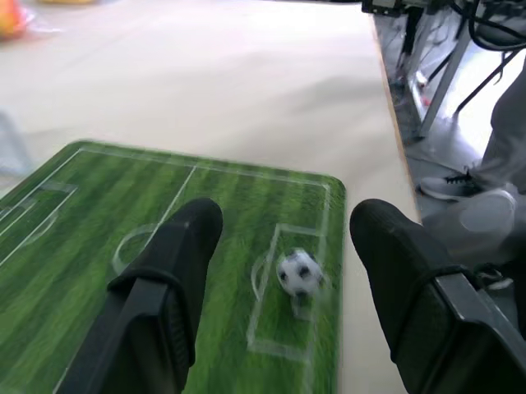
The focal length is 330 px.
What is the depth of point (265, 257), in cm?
19.1
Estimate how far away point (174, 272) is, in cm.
6.8
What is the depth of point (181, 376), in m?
0.075
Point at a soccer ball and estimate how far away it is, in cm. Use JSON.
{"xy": [300, 275], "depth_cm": 16.7}
